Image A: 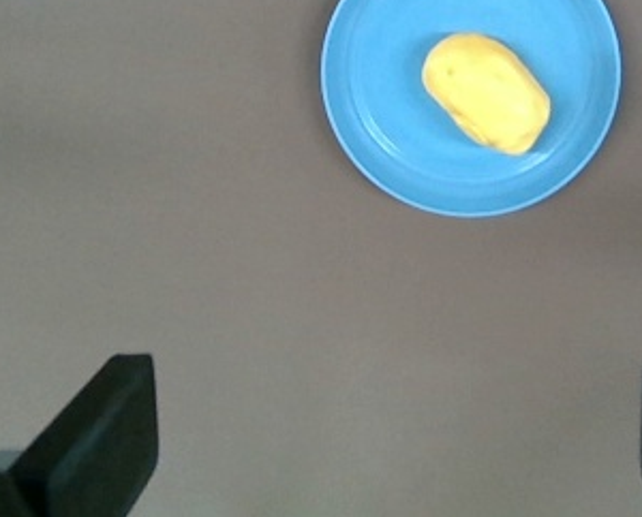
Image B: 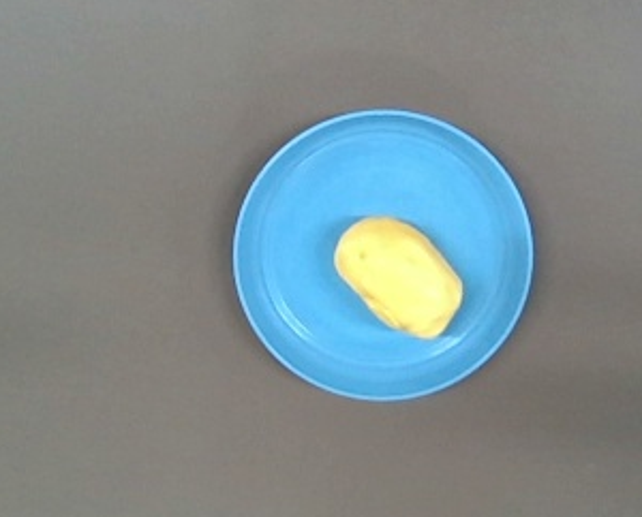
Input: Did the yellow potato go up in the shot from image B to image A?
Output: yes
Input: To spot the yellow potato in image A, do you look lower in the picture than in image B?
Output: no
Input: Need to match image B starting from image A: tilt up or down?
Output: up
